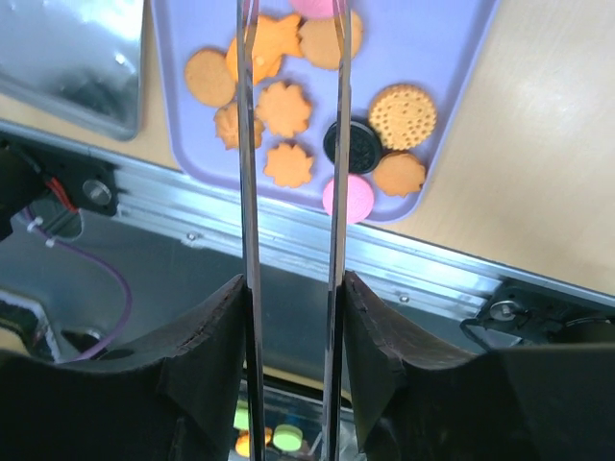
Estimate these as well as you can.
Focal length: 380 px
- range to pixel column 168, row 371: 61 mm
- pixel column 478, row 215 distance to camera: 327 mm
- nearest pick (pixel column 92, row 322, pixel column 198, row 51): Pixel column 198, row 51
